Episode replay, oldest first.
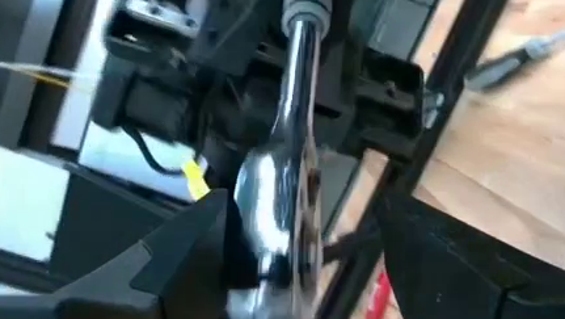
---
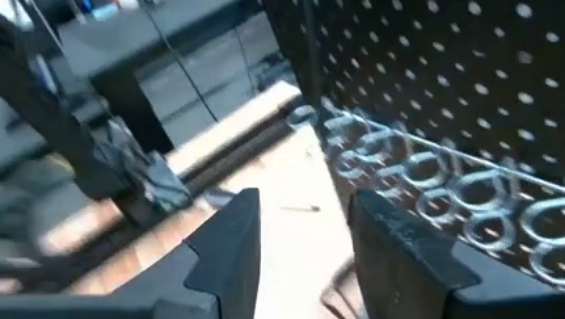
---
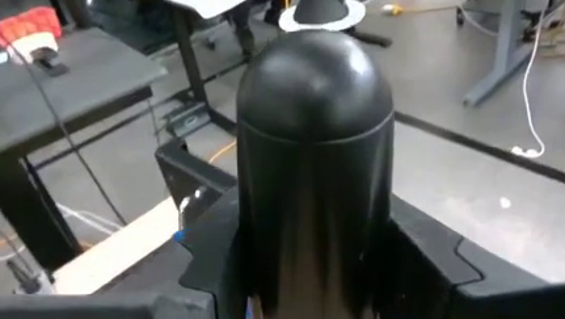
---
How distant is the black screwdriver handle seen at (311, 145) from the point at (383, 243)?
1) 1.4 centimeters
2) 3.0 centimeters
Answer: 2
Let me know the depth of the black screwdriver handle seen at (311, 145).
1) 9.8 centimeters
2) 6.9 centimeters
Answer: 2
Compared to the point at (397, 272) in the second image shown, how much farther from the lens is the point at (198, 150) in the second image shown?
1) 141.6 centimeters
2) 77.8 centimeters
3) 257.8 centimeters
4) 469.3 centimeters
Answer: 2
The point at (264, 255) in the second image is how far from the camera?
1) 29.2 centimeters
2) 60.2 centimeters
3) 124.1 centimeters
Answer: 2
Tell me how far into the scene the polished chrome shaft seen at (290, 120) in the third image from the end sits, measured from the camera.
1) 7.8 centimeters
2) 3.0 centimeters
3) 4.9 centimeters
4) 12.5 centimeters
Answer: 4
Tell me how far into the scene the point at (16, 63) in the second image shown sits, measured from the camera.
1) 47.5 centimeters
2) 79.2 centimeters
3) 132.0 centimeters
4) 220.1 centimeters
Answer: 1
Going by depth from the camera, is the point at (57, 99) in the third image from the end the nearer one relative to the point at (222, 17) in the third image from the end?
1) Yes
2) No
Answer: 2
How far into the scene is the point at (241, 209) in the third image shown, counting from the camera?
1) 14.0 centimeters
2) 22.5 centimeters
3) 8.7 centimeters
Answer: 3
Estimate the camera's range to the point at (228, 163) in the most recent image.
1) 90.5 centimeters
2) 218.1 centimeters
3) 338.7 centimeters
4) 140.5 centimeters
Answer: 2
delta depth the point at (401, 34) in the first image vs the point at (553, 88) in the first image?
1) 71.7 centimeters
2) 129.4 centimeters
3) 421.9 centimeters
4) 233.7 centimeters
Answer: 4
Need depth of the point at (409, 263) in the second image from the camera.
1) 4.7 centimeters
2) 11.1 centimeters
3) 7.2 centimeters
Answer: 3
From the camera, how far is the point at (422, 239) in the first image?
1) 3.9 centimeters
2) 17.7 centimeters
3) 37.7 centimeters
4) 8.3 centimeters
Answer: 4
